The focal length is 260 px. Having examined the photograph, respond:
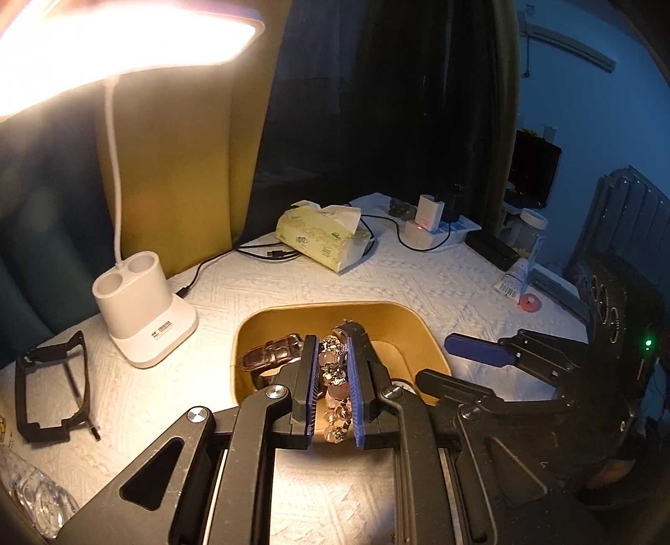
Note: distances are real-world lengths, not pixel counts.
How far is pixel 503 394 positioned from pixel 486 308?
14.5 cm

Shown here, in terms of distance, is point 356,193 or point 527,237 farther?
point 356,193

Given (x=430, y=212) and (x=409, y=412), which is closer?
(x=409, y=412)

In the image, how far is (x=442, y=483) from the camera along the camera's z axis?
4.0 centimetres

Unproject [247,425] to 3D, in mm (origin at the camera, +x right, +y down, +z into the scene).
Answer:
(-24, 42, 61)

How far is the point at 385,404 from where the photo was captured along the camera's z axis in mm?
73

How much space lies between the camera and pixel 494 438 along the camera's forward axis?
0.165ft

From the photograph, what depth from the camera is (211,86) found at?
0.673 feet

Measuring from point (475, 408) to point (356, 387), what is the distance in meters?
0.041

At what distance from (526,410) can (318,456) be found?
15.2cm

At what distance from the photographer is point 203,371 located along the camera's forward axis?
0.705 ft

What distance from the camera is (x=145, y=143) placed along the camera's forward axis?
198mm

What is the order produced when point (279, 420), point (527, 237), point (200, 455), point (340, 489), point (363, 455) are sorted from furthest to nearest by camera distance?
point (527, 237) > point (363, 455) > point (340, 489) > point (279, 420) > point (200, 455)

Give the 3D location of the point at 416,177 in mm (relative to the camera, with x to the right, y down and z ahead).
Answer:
(340, -388, 948)

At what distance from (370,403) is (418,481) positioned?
0.032 meters

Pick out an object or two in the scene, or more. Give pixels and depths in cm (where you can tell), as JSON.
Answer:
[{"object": "lit white desk lamp", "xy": [143, 310], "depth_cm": 22.1}, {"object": "tissue pack", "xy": [323, 239], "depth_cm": 34.5}, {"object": "pink bead bracelet", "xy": [335, 390]}]

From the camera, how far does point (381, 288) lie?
1.141 feet

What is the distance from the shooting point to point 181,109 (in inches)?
7.94
